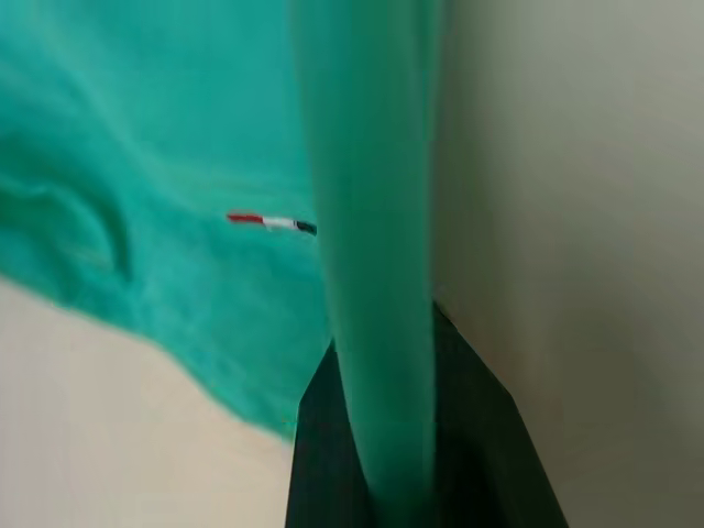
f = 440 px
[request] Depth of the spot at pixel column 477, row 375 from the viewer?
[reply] 6.8 cm
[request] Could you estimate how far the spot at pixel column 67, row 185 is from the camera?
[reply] 18.2 cm
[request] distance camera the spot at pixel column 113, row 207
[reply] 17.3 cm
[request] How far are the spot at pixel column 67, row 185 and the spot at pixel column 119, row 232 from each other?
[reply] 3.3 cm
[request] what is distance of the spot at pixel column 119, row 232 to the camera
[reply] 17.6 cm
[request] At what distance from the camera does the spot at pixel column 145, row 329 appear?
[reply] 17.7 cm
